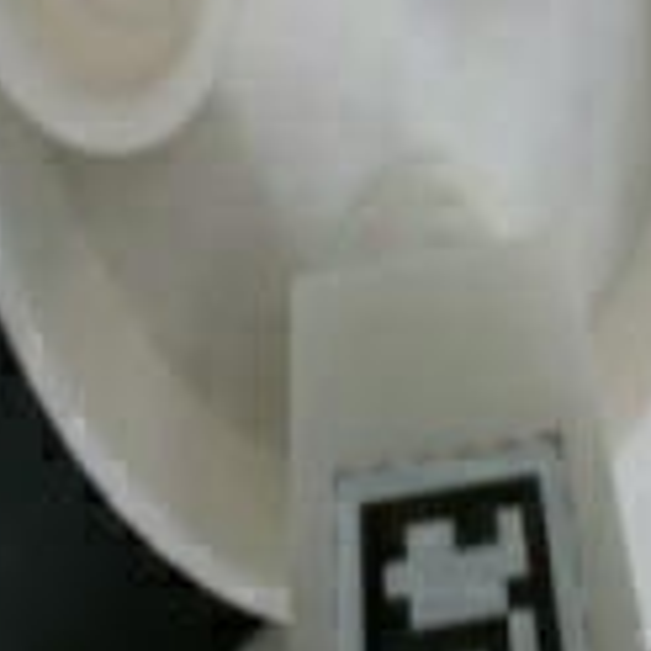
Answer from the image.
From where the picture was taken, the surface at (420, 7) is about 0.123 m away.
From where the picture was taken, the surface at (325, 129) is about 0.127 m away.
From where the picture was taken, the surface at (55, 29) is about 0.113 m away.
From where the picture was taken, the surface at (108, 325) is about 0.125 m away.
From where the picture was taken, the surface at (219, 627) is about 0.160 m away.
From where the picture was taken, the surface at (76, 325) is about 0.119 m away.
